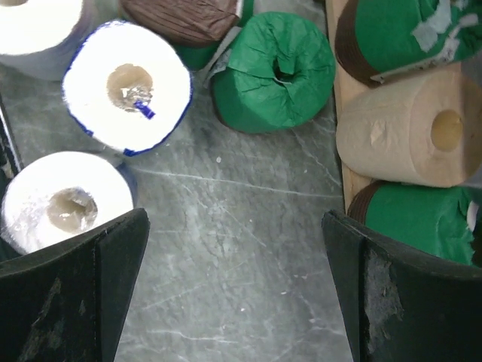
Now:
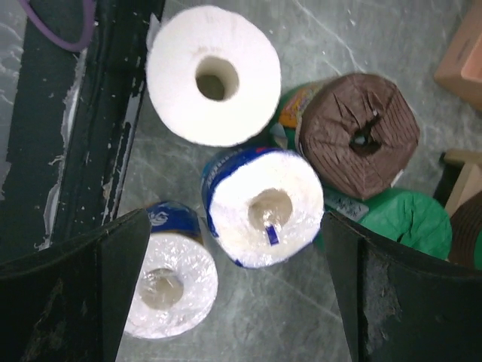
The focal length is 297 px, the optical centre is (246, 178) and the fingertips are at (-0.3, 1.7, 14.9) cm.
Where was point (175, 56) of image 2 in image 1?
out of view
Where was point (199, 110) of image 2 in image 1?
[11, 20]
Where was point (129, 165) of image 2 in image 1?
[15, 136]
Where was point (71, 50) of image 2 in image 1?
out of view
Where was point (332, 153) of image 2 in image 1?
[153, 3]
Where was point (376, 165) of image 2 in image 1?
[210, 0]
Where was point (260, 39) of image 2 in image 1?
out of view
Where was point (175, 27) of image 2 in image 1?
out of view
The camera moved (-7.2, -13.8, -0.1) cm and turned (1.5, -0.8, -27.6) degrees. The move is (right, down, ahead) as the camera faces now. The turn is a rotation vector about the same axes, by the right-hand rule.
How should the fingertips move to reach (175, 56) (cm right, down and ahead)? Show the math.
In image 1: out of view, so can't triangulate
Depth ≈ 22.9 cm
Right of the camera ≈ -5.6 cm
Down from the camera ≈ -9.5 cm
From the fingertips = (right, down, depth) − fingertips = (-5.6, -9.5, 22.9) − (-0.3, 1.7, 14.9) = (-5.3, -11.2, 8.0) cm
Would the fingertips close on that exact spot? no
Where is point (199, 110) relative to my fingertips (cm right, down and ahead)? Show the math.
In image 1: (11, 20)
Lens distortion: small
Without the rotation = (11, 20) rotated by (-1.5, 0.8, 27.6) degrees = (117, -56)
Shift in y = -56 − 110 = -166 px
Pixels from centre = -56 − 178 = -234 px
Depth = (focal length × move down − pixels from centre × move ahead) / shift = (297 × (-13.8) − (-234) × (-0.1)) / (-166) = (-4098.6 − 23.4) / (-166) = -4122 / (-166) = 24.8 cm
Right of the camera = (x − centre x) × depth / focal length = (199 − 246) × 24.8 / 297 = -3.9 cm
Down from the camera = (y − centre y) × depth / focal length = (110 − 178) × 24.8 / 297 = -5.7 cm
From the fingertips = (right, down, depth) − fingertips = (-3.9, -5.7, 24.8) − (-0.3, 1.7, 14.9) = (-3.6, -7.4, 9.9) cm
Would the fingertips close on that exact spot? no
